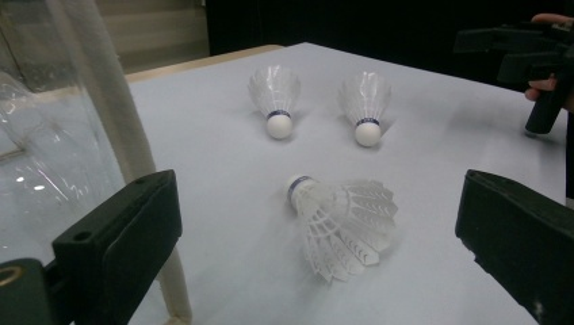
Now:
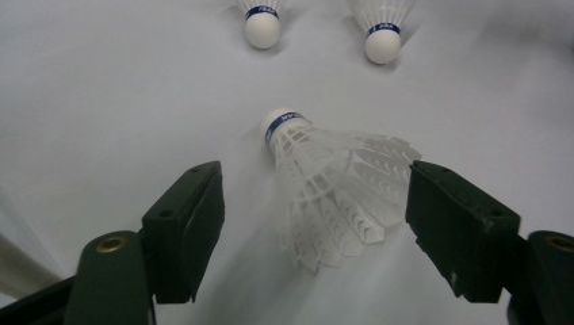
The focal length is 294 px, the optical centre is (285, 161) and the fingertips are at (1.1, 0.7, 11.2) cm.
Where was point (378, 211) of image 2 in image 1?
[372, 241]
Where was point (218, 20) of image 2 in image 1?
[245, 121]
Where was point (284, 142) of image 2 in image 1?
[302, 194]
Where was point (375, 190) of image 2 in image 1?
[368, 225]
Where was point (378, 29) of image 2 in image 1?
[363, 122]
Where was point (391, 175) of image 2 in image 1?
[378, 212]
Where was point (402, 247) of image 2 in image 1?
[394, 268]
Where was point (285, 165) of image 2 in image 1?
[304, 209]
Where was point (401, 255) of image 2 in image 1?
[393, 273]
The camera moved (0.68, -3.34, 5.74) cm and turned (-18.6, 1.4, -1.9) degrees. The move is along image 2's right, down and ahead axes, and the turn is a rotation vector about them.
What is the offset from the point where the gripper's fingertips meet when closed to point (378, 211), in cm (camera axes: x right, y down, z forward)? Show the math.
Match in image 1: (372, 241)
Lens distortion: small
With the camera's turn undone = (372, 241) rotated by (18.6, -1.4, 1.9) degrees = (360, 146)
Parallax in y = 146 - 211 = -65 px
Pixels from centre = 146 - 161 = -15 px
Depth = (focal length * move down - pixels from centre * move ahead) / parallax = (294 * (-3.34) - (-15) * 5.74) / (-65) = (-981.96 - (-86.1)) / (-65) = -895.86 / (-65) = 13.8 cm
Right of the camera = (x - centre x) * depth / focal length = (378 - 285) * 13.8 / 294 = 4.4 cm
Down from the camera = (y - centre y) * depth / focal length = (211 - 161) * 13.8 / 294 = 2.3 cm
Offset = (right, down, depth) - fingertips = (4.4, 2.3, 13.8) - (1.1, 0.7, 11.2) = (3.3, 1.6, 2.6) cm
Would closing now pinch that exact spot? no
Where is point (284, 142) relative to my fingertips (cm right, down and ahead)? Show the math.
Match in image 1: (302, 194)
Lens distortion: small
With the camera's turn undone = (302, 194) rotated by (18.6, -1.4, 1.9) degrees = (295, 98)
Parallax in y = 98 - 142 = -44 px
Pixels from centre = 98 - 161 = -63 px
Depth = (focal length * move down - pixels from centre * move ahead) / parallax = (294 * (-3.34) - (-63) * 5.74) / (-44) = (-981.96 - (-361.62)) / (-44) = -620.34 / (-44) = 14.1 cm
Right of the camera = (x - centre x) * depth / focal length = (284 - 285) * 14.1 / 294 = 0.0 cm
Down from the camera = (y - centre y) * depth / focal length = (142 - 161) * 14.1 / 294 = -0.9 cm
Offset = (right, down, depth) - fingertips = (0.0, -0.9, 14.1) - (1.1, 0.7, 11.2) = (-1.1, -1.6, 2.9) cm
Would closing now pinch that exact spot? no
